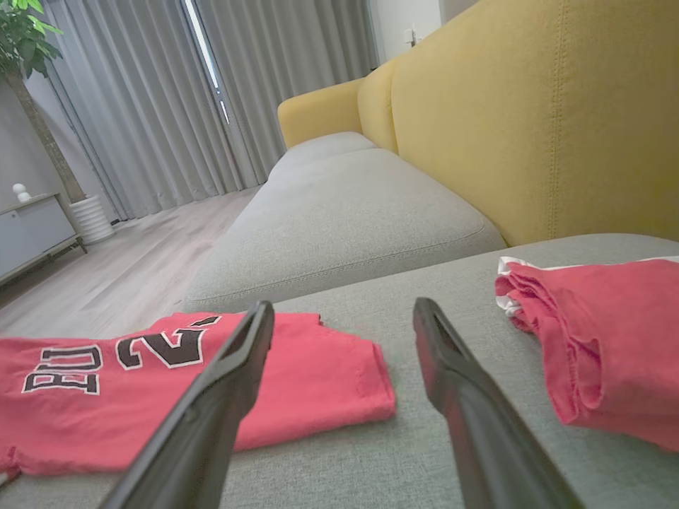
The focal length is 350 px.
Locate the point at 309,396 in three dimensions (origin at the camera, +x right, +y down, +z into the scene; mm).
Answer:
(-20, 93, 219)

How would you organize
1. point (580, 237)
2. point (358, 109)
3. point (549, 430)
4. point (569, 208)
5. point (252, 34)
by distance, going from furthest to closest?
point (252, 34), point (358, 109), point (569, 208), point (580, 237), point (549, 430)

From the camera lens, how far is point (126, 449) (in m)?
0.217

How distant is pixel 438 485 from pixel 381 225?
0.461 m

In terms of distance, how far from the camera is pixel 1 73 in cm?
255.9

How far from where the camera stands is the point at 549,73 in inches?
17.40

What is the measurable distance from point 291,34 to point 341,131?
1226 millimetres

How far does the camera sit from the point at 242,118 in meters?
3.381

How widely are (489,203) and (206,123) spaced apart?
10.979 feet

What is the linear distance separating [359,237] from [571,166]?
1.010 feet

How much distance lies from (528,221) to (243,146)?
3322 millimetres

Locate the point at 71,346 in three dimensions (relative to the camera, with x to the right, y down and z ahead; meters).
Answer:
(-0.249, 0.085, 0.313)

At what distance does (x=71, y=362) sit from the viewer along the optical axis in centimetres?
29.7

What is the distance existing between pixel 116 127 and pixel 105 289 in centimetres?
227.4

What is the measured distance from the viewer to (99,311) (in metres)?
1.520

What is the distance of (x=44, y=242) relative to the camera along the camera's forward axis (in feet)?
7.591

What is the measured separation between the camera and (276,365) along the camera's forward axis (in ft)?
0.827

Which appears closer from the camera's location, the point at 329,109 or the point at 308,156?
the point at 308,156

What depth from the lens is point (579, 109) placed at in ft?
1.430

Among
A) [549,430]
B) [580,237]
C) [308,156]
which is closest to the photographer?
[549,430]

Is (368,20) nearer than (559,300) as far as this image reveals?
No

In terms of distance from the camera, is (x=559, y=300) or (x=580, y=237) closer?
(x=559, y=300)

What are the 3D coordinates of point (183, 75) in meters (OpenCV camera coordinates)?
(-1.403, -1.602, 3.233)
